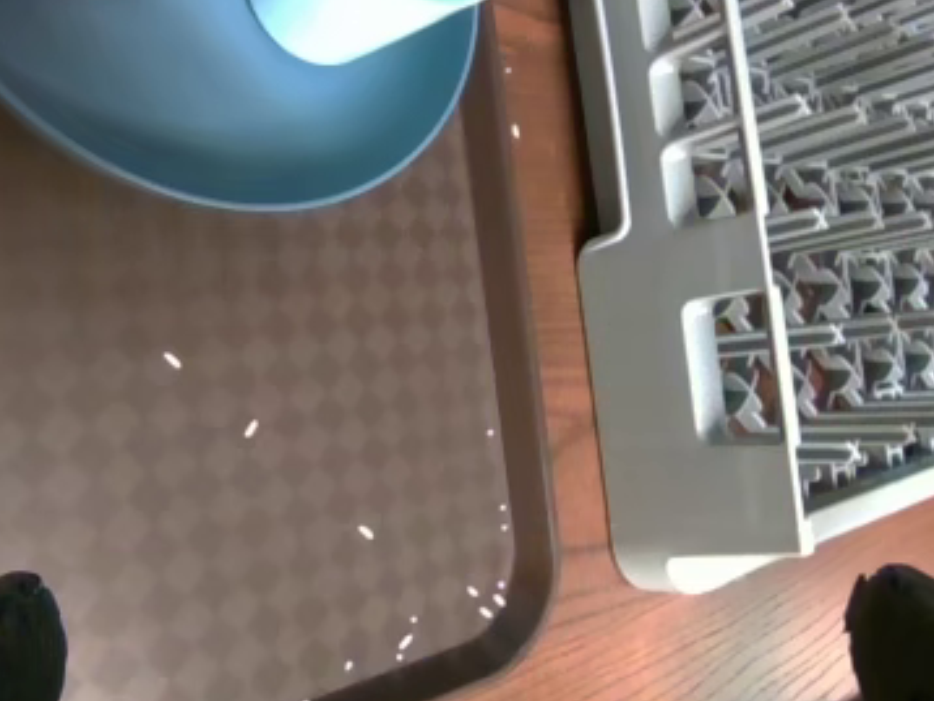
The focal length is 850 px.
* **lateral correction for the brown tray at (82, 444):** left
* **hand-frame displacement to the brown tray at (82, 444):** 11.8 cm left, 8.6 cm down, 15.6 cm forward
